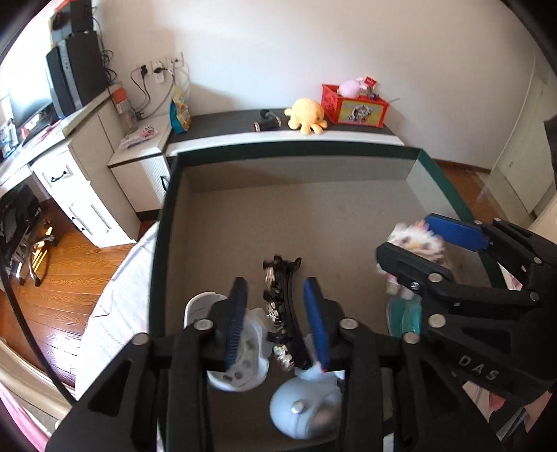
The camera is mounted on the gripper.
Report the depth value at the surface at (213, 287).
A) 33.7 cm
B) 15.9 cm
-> B) 15.9 cm
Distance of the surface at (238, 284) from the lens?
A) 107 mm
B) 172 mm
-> A) 107 mm
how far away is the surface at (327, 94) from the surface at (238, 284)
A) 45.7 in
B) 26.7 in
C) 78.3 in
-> A) 45.7 in
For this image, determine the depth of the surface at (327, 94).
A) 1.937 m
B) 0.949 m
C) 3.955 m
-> B) 0.949 m
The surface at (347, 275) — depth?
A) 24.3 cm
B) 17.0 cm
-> B) 17.0 cm
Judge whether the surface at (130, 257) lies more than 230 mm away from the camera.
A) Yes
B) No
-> B) No
